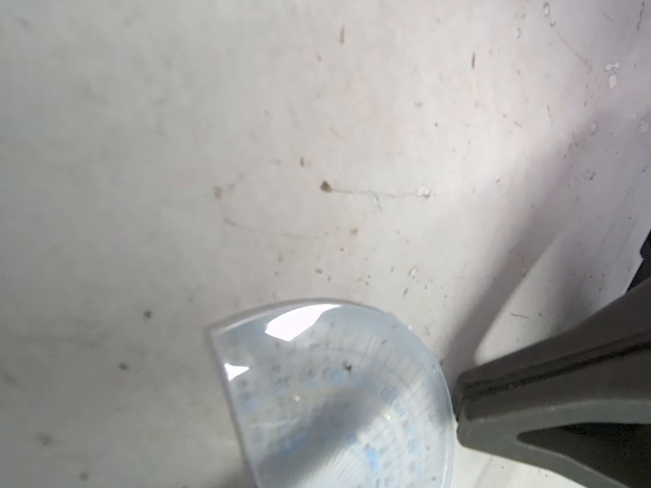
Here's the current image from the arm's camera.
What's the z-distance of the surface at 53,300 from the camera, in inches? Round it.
Approximately 3 in
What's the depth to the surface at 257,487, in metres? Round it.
Approximately 0.10 m
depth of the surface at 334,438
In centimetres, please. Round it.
Approximately 11 cm
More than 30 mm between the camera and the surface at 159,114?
Yep
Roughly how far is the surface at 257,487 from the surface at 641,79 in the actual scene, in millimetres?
Approximately 186 mm
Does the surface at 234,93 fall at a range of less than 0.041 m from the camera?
Nope
